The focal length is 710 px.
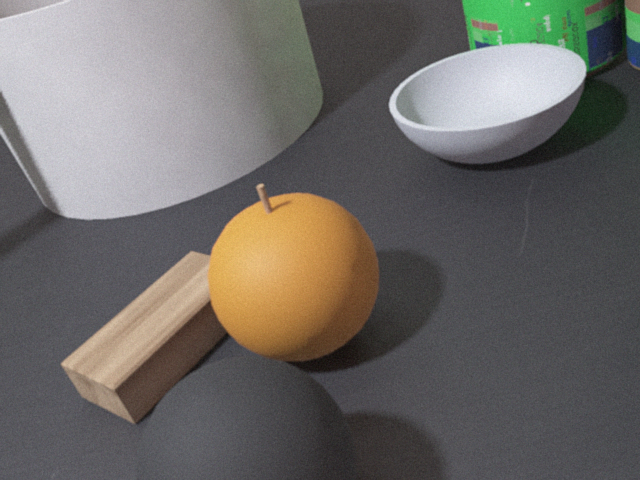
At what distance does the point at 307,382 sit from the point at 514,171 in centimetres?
18.0

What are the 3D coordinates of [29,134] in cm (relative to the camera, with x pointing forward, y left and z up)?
(37.7, 15.3, 5.6)

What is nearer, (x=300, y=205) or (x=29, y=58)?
(x=300, y=205)

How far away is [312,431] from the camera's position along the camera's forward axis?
0.168 metres

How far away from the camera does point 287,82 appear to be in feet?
1.313

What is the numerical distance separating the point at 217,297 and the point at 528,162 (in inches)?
6.49

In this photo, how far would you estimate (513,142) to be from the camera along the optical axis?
11.95 inches

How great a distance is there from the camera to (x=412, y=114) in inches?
14.02

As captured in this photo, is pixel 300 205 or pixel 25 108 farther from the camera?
pixel 25 108

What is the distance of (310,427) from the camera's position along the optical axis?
0.169 meters

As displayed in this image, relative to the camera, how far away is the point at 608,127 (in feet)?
1.081

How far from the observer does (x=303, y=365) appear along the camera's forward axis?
10.02 inches

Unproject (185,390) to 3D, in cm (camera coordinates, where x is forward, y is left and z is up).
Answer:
(17.5, 3.3, -3.7)

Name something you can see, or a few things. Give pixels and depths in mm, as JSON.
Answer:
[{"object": "bowl", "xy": [489, 100], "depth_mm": 368}]

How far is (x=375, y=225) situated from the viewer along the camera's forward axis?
0.316 m

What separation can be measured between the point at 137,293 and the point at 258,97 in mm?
127

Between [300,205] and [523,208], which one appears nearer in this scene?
[300,205]

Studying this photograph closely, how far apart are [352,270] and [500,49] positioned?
0.188m
